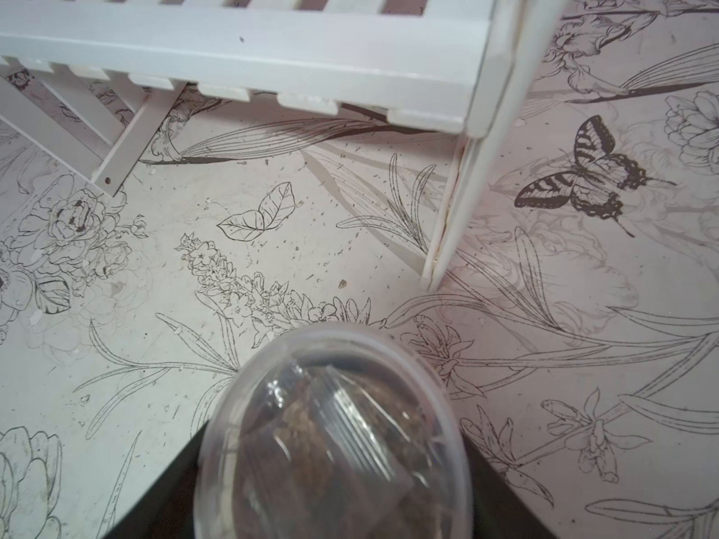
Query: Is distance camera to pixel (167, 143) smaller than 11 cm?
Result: no
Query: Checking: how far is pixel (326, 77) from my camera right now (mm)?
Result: 79 mm
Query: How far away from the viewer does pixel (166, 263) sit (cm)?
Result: 22.5 cm
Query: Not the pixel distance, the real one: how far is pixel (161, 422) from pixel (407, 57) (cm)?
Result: 22.6 cm
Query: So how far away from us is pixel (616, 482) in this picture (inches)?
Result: 6.3 in
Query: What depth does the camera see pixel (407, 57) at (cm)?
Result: 7.4 cm
